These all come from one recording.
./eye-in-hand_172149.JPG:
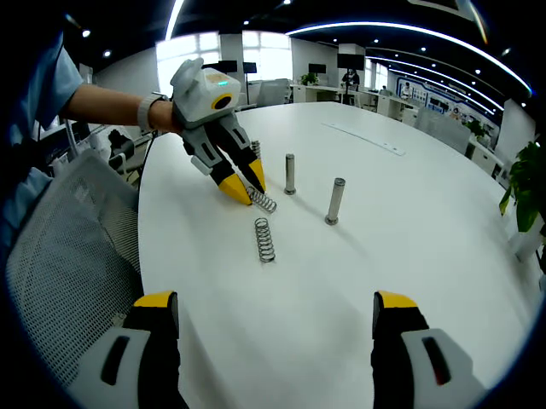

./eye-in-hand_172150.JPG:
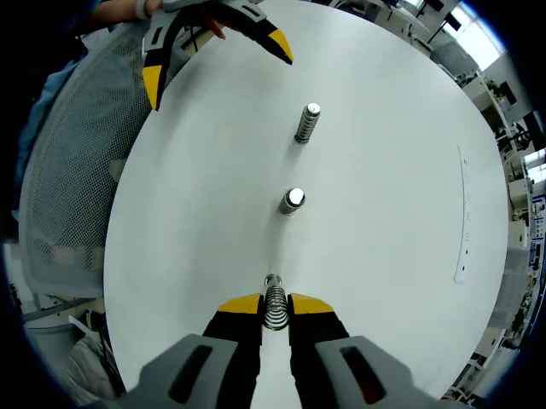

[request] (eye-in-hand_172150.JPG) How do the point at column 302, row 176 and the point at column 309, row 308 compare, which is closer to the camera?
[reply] The point at column 309, row 308.
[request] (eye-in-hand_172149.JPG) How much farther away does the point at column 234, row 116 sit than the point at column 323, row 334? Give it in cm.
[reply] 11.4cm.
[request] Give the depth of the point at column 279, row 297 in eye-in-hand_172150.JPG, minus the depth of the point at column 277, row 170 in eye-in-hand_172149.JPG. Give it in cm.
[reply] -20.8cm.
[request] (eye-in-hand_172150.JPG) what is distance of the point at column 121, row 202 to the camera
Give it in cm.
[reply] 17.4cm.
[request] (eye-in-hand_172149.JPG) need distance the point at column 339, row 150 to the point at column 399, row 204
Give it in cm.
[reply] 19.9cm.
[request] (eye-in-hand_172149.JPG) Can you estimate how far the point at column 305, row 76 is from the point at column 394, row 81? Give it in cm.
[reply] 434.8cm.
